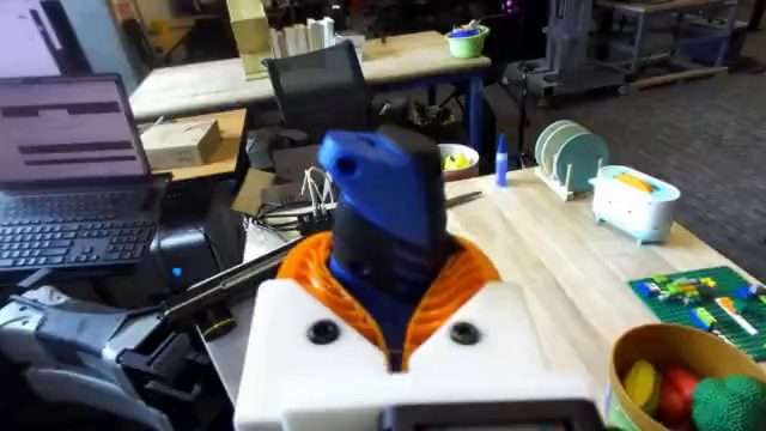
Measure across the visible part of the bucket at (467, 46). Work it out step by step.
Actual size ~ 15.9 cm
Edges: (450, 47), (484, 40)
Apparent size = sqrt((484 - 450)**2 + (47 - 40)**2) = 35 px
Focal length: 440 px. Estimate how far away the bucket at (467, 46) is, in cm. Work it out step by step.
Depth = focal length * actual size / apparent size = 440 * 15.9 / 35 = 199.9 cm
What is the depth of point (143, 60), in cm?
333.7
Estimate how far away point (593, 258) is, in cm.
67.2
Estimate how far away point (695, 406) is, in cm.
40.2
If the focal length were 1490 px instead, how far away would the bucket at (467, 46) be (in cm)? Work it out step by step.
Depth = focal length * actual size / apparent size = 1490 * 15.9 / 35 = 676.9 cm
